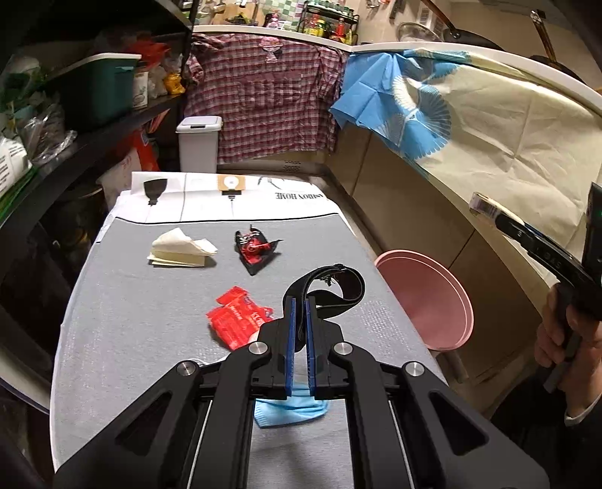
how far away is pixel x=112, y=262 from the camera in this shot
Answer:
251 millimeters
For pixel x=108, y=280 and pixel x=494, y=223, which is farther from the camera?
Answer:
pixel x=108, y=280
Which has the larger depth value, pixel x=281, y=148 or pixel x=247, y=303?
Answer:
pixel x=281, y=148
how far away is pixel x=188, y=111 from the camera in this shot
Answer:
900 millimeters
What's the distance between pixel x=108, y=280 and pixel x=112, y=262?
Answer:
33 millimeters
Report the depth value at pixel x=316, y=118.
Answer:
1068 millimeters
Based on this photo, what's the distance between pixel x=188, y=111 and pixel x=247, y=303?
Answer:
1089 millimeters
